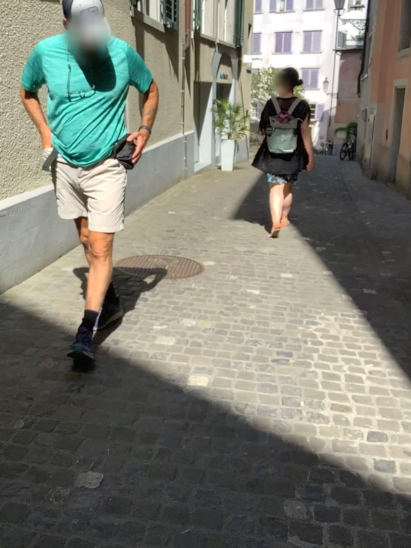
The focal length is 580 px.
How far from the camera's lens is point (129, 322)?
3.42 meters

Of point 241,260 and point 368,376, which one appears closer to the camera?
point 368,376

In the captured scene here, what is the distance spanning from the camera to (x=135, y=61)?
2.88 metres

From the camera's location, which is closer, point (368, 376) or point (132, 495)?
point (132, 495)

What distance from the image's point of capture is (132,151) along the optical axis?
2.99 meters

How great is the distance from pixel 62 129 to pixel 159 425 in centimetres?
147

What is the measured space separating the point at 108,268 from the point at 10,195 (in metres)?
1.04

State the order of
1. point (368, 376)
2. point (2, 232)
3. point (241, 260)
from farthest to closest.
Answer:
point (241, 260) → point (2, 232) → point (368, 376)

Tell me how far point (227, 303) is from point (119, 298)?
0.70 metres

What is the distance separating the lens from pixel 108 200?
3.05m

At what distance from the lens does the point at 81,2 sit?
258cm

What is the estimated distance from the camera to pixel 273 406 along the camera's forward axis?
8.52 feet

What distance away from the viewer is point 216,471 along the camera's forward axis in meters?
2.13

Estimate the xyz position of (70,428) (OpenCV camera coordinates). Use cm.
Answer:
(-54, 61, 234)

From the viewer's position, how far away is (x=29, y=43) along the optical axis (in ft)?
12.9

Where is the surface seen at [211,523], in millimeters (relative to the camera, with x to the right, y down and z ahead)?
(19, 787, 1875)

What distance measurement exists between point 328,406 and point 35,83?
2116mm

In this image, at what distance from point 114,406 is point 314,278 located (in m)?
2.26

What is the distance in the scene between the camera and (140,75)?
2.93m

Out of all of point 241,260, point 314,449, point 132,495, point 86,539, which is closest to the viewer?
point 86,539

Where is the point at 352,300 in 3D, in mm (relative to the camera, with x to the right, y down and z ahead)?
(1001, 181, 3956)

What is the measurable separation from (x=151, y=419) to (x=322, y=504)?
0.78 metres

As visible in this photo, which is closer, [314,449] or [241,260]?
[314,449]
